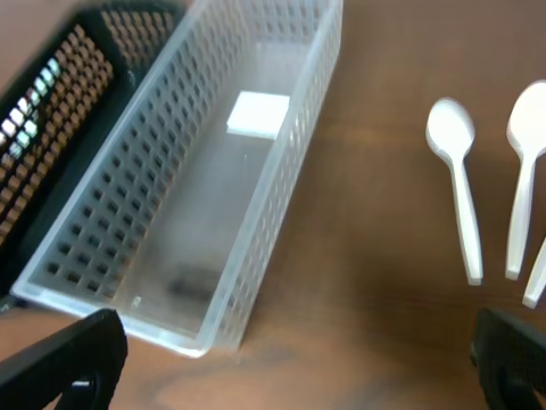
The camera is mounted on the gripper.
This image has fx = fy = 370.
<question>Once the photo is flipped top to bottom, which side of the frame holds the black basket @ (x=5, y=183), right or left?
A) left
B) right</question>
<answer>A)</answer>
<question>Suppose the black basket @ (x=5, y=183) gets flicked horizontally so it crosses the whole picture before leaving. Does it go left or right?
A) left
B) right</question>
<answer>B)</answer>
